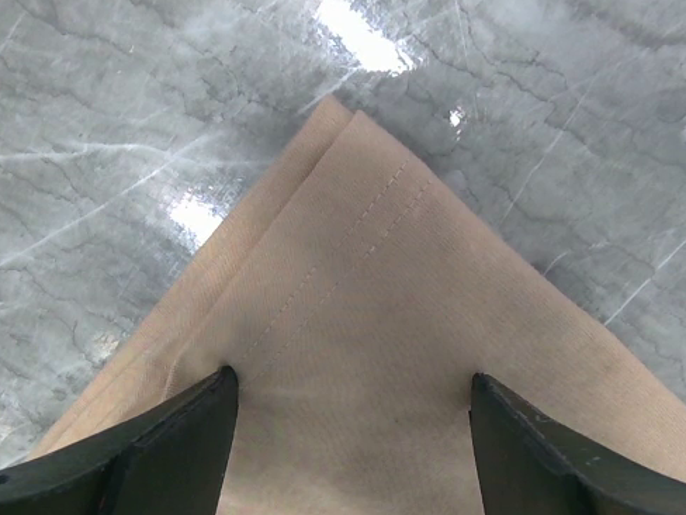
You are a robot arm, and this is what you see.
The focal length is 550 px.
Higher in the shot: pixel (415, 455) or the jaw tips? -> the jaw tips
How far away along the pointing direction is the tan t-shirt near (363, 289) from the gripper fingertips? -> 0.018 metres
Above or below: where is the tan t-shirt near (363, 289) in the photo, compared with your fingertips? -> above
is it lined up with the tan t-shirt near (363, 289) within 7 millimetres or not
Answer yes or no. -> no
